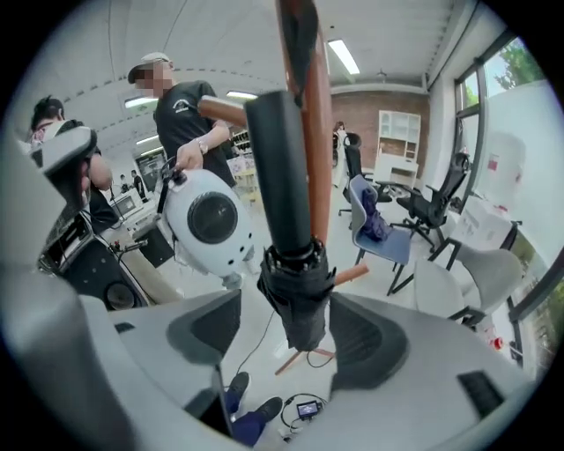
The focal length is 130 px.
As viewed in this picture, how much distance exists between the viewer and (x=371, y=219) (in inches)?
35.71

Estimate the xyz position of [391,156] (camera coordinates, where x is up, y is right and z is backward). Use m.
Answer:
(1.934, 3.035, -2.863)

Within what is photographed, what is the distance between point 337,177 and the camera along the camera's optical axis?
3183 mm

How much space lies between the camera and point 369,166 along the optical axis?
338.8 centimetres

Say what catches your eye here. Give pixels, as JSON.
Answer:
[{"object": "pole", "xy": [316, 106]}, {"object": "folded black umbrella", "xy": [296, 292]}]

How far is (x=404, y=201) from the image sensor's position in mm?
1314

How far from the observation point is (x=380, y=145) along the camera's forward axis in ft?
9.579

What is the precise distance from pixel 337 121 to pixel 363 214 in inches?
162.13

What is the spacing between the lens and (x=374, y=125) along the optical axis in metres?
2.687

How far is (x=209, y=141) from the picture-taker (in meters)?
0.505

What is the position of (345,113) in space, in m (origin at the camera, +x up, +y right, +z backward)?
(3.262, 1.794, -2.977)

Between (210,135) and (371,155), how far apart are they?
4.281m

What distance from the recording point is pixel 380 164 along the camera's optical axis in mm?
2879
